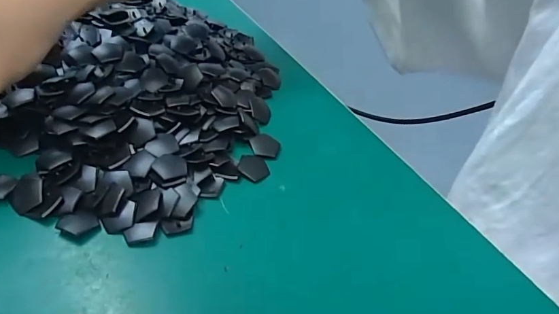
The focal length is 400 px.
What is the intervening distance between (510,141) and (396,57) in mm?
130

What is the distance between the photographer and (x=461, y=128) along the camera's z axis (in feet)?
1.32

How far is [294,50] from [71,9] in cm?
27.3

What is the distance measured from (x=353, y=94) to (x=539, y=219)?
0.28 m

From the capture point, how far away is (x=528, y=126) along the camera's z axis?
21.7 cm

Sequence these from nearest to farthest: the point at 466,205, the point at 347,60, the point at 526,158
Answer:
the point at 526,158 → the point at 466,205 → the point at 347,60

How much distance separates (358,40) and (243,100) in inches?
8.84

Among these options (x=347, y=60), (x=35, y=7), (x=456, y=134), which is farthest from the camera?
(x=347, y=60)

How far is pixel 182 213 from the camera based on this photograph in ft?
0.67

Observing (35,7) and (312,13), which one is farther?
(312,13)

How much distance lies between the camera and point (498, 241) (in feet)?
0.79

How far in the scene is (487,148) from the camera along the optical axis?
9.41 inches

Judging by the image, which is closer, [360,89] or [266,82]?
[266,82]

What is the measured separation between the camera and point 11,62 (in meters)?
0.19

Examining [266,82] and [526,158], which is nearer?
[526,158]

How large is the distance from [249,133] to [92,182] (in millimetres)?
95

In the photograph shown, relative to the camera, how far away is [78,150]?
216 millimetres

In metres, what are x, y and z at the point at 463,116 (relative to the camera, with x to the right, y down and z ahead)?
(0.179, -0.039, 0.399)

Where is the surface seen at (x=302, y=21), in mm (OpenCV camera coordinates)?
(24, -143, 425)

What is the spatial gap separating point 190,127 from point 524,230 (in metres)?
0.20

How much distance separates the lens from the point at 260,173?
9.28 inches

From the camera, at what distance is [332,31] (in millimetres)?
436

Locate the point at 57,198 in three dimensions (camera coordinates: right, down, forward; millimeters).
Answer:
(-112, 21, 194)
